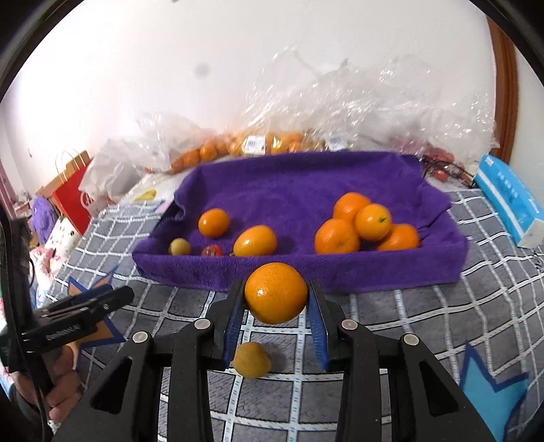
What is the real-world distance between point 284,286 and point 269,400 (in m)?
0.088

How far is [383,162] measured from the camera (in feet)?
0.913

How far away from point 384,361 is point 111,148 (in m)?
0.427

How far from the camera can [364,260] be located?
0.149 metres

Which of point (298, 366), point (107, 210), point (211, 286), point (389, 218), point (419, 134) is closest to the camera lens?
point (298, 366)

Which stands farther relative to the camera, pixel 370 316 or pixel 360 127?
pixel 360 127

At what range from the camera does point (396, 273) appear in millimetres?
150

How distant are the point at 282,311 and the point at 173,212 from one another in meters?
0.212

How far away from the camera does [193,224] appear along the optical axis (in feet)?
0.841

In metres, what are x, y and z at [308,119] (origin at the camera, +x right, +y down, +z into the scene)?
(0.063, -0.220, 0.365)

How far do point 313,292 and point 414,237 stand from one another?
117 millimetres

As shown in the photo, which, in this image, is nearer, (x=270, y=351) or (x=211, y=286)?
(x=270, y=351)

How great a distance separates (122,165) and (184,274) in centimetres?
51.3

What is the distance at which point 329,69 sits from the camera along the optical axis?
0.336m

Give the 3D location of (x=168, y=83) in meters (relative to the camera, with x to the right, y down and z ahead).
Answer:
(-0.287, -0.395, 0.398)

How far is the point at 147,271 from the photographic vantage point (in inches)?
7.45

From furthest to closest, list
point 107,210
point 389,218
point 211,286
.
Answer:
point 107,210
point 211,286
point 389,218

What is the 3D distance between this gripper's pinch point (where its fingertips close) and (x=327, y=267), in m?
0.047

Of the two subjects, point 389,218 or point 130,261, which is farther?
point 130,261

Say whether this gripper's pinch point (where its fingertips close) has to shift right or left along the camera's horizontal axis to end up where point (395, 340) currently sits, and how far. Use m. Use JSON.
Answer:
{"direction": "right", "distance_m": 0.048}

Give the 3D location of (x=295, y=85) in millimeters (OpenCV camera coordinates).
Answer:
(38, -286, 336)

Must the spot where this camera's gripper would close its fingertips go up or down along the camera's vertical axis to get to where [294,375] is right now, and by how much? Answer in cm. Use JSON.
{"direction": "down", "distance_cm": 6.5}

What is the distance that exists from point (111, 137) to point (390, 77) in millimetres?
844

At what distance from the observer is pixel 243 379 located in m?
0.123

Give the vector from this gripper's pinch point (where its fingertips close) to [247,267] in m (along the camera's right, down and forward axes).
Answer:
(-0.024, -0.009, 0.034)

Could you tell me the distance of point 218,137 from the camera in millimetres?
443

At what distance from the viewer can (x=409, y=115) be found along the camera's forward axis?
0.243 metres
